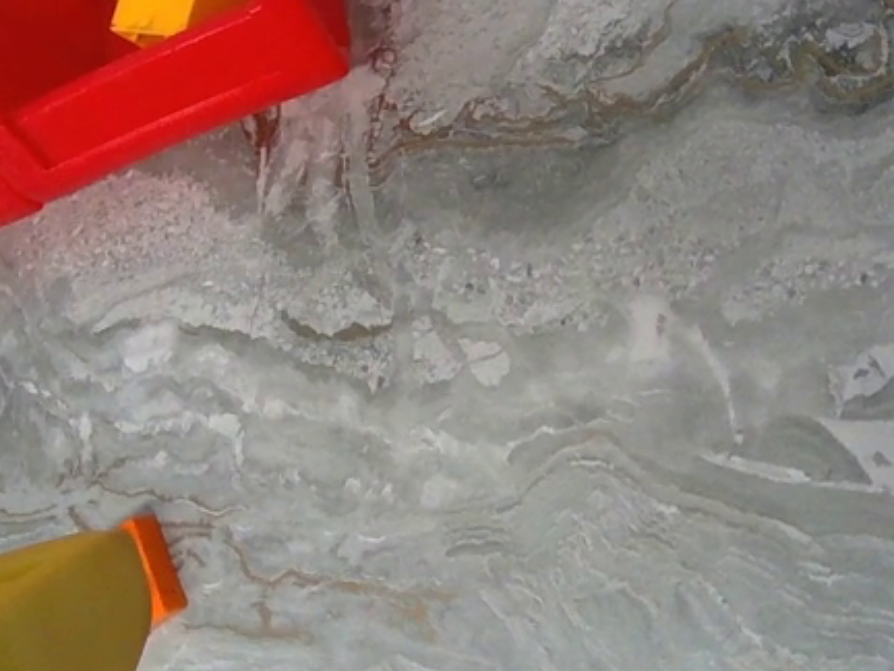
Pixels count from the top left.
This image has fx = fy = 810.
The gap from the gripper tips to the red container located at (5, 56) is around 25 cm.
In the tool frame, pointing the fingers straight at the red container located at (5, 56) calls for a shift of 17 cm to the left and 2 cm up.
